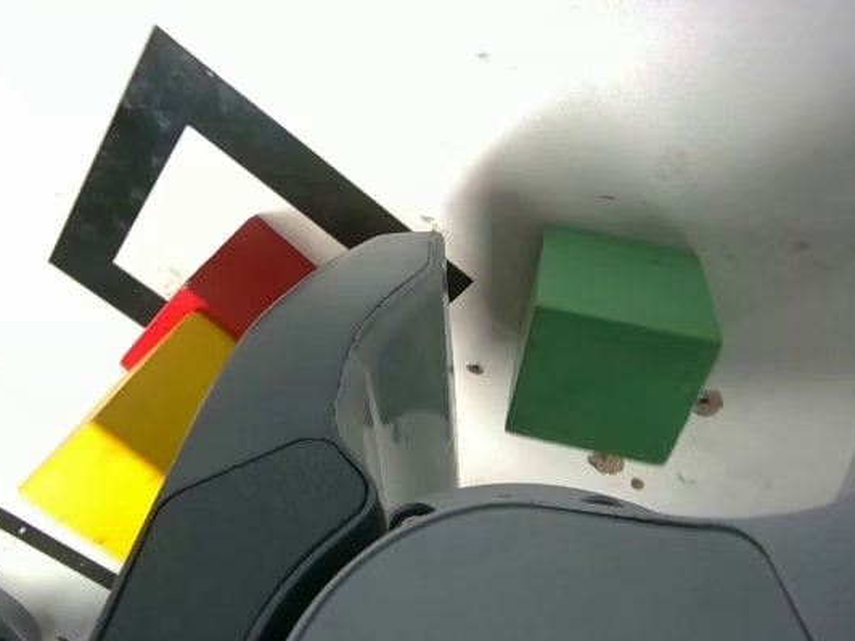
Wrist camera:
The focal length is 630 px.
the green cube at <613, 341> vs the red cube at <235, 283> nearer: The green cube.
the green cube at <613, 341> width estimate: 0.04m.
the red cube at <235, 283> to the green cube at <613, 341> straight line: 0.10m.
